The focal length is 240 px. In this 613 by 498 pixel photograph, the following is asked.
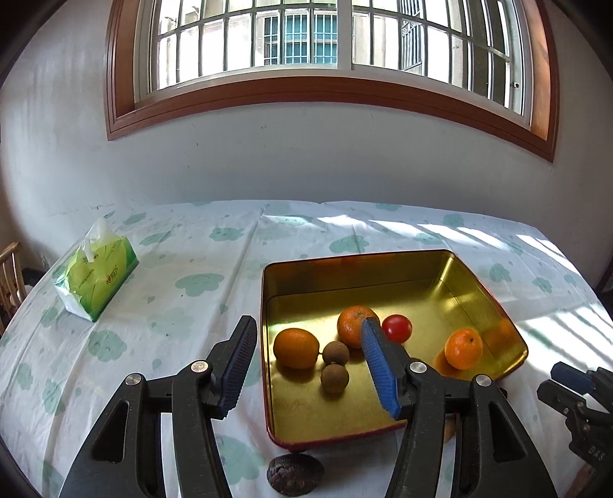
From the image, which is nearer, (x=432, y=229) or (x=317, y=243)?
(x=317, y=243)

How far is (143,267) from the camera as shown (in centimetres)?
30.7

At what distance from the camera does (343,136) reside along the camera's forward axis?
1.709 feet

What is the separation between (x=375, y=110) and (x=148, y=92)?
2.507 ft

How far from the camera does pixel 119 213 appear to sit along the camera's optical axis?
0.486m

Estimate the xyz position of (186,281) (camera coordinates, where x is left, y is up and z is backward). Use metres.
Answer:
(0.164, -0.030, -0.286)

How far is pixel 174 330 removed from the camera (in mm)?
221

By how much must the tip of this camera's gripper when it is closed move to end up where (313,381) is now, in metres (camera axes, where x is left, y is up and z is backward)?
(-0.004, -0.071, -0.055)

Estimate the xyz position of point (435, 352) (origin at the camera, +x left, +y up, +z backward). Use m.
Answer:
(-0.130, -0.095, -0.202)

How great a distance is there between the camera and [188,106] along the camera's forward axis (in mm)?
469

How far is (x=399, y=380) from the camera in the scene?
66mm

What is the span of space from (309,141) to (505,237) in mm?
528

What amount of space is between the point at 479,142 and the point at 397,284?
1.801ft

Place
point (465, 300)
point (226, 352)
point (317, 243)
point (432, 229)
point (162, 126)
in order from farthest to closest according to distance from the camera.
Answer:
point (162, 126), point (432, 229), point (317, 243), point (465, 300), point (226, 352)

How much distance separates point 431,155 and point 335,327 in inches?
21.26

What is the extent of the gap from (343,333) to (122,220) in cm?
58.0

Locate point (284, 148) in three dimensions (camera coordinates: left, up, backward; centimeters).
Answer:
(6.0, 28.0, -54.8)

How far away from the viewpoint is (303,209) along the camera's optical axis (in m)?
0.457

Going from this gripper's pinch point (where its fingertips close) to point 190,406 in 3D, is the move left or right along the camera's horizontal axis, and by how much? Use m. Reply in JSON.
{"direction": "left", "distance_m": 0.035}

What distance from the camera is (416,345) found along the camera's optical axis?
0.212 m

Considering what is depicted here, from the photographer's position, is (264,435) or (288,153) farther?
(288,153)

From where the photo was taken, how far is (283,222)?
1.367 ft

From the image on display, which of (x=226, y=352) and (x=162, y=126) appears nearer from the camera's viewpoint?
(x=226, y=352)

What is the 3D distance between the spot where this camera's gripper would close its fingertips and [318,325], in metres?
0.111

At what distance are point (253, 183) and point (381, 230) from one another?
1.233 feet

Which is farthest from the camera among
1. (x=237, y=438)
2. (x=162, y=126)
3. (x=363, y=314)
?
(x=162, y=126)

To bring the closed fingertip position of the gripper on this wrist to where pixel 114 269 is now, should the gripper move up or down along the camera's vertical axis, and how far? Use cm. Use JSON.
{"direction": "up", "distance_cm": 2.1}
